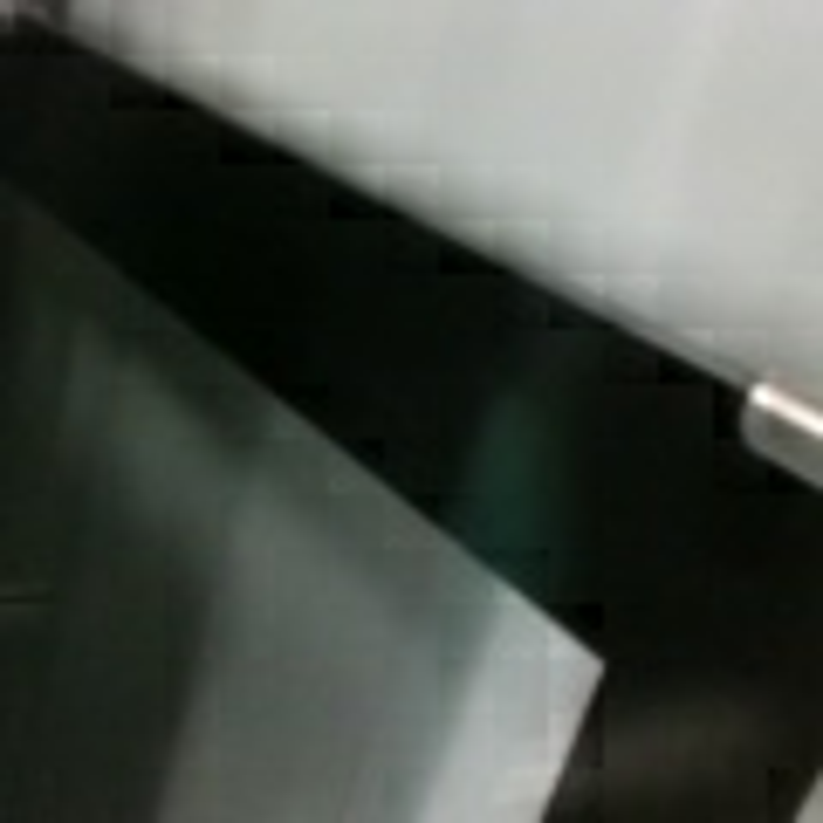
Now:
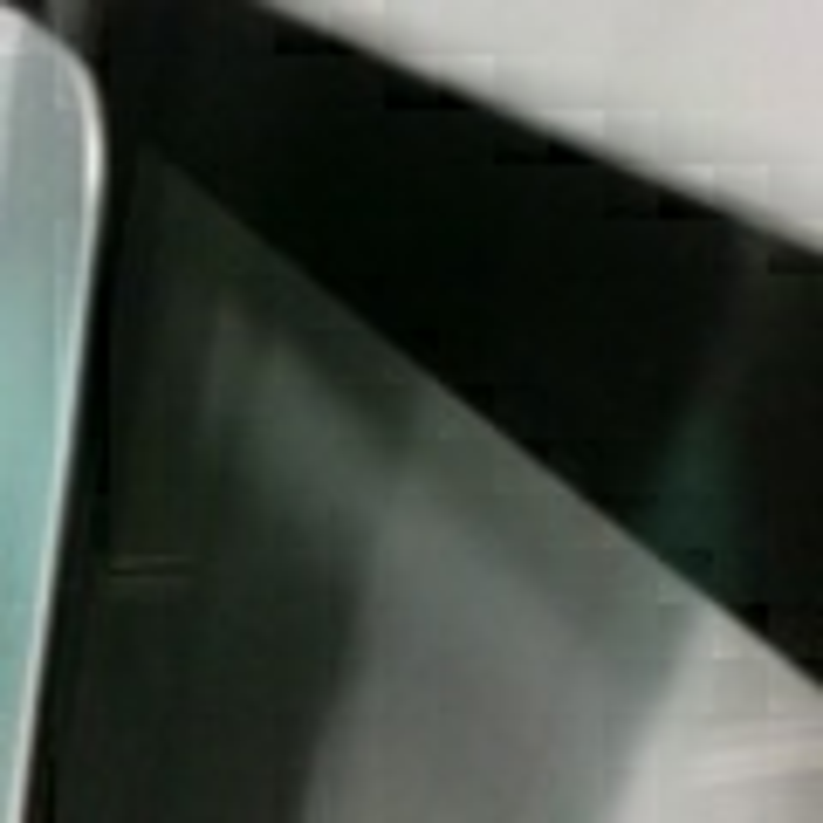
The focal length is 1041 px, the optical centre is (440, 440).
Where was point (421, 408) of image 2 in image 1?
[262, 418]
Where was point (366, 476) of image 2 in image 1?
[212, 481]
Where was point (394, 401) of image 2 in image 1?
[237, 412]
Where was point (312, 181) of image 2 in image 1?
[161, 218]
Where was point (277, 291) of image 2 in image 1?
[127, 310]
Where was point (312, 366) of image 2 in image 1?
[160, 381]
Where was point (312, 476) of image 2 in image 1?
[160, 482]
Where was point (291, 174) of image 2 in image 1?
[142, 211]
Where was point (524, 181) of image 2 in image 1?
[340, 229]
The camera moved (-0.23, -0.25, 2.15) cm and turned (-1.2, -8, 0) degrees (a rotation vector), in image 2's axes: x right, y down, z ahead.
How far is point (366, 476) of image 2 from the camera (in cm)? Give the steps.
In image 1: (212, 481)
Lens distortion: small
Corrected for the turn = (212, 481) rotated by (1.2, 8, 0) degrees = (361, 459)
Disparity in y = 459 - 476 = -17 px
Pixels from centre = 459 - 440 = 19 px
Depth = (focal length × move down - pixels from centre × move ahead) / disparity = (1041 × (-0.25) - 19 × 2.15) / (-17) = (-260.25 - 40.85) / (-17) = -301.1 / (-17) = 17.7 cm
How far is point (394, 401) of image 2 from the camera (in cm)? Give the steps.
In image 1: (237, 412)
Lens distortion: small
Corrected for the turn = (237, 412) rotated by (1.2, 8, 0) degrees = (385, 391)
Disparity in y = 391 - 401 = -10 px
Pixels from centre = 391 - 440 = -49 px
Depth = (focal length × move down - pixels from centre × move ahead) / disparity = (1041 × (-0.25) - (-49) × 2.15) / (-10) = (-260.25 - (-105.35)) / (-10) = -154.9 / (-10) = 15.5 cm
